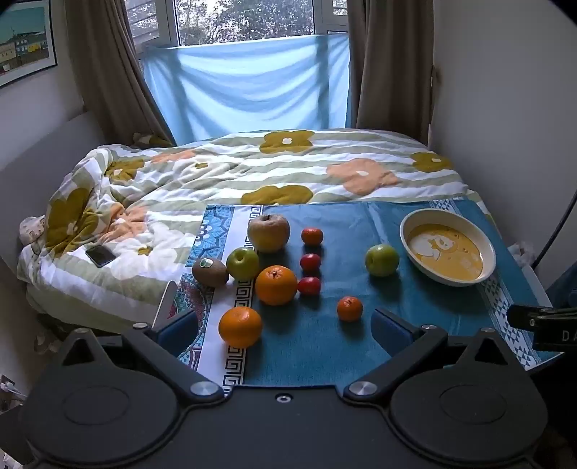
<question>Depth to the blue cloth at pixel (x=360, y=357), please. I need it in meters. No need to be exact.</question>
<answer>0.32 m</answer>
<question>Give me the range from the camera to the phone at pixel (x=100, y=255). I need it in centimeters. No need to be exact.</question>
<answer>78 cm</answer>
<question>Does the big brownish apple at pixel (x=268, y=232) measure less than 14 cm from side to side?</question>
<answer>Yes</answer>
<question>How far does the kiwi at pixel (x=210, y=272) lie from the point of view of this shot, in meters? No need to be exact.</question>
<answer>0.41 m</answer>
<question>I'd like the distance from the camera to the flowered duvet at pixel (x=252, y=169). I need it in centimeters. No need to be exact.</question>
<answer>113 cm</answer>
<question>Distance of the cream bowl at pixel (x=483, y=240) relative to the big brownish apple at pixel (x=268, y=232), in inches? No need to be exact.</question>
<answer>16 in</answer>
